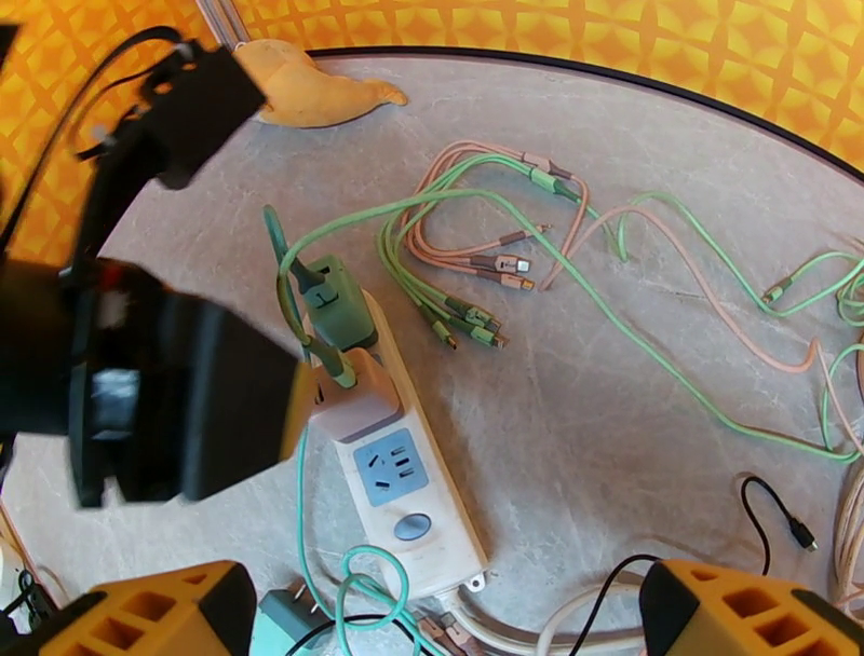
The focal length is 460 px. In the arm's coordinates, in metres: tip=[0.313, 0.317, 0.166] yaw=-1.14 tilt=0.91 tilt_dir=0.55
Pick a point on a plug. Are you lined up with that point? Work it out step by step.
Plug: at (349, 413)
Spot straight below the gripper: (497, 556)
Gap right in the picture ≈ -0.063 m
Gap up in the picture ≈ 0.067 m
Picture right, in the arm's axes = (cos(yaw), sin(yaw)) = (cos(-1.14), sin(-1.14)) = (0.418, -0.909)
Picture up, in the arm's axes = (-sin(yaw), cos(yaw)) = (0.909, 0.418)
Move = gap right * picture right + gap up * picture up = -0.063 * (0.418, -0.909) + 0.067 * (0.909, 0.418) = (0.035, 0.085) m
Target = tip + move = (0.313, 0.317) + (0.035, 0.085) = (0.348, 0.402) m
Distance to move = sqrt(0.035^2 + 0.085^2) = 0.092 m
Lined up (within 0.02 m)? 0.092 >= 0.02, so no
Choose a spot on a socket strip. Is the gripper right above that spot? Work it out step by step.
Socket strip: at (409, 504)
Spot straight below the gripper: (497, 556)
Gap right in the picture ≈ -0.042 m
Gap up in the picture ≈ 0.028 m
Picture right, in the arm's axes = (cos(yaw), sin(yaw)) = (cos(-1.14), sin(-1.14)) = (0.418, -0.909)
Picture up, in the arm's axes = (-sin(yaw), cos(yaw)) = (0.909, 0.418)
Move = gap right * picture right + gap up * picture up = -0.042 * (0.418, -0.909) + 0.028 * (0.909, 0.418) = (0.008, 0.050) m
Target = tip + move = (0.313, 0.317) + (0.008, 0.050) = (0.321, 0.367) m
Distance to move = sqrt(0.008^2 + 0.050^2) = 0.051 m
Lined up (within 0.02 m)? 0.051 >= 0.02, so no
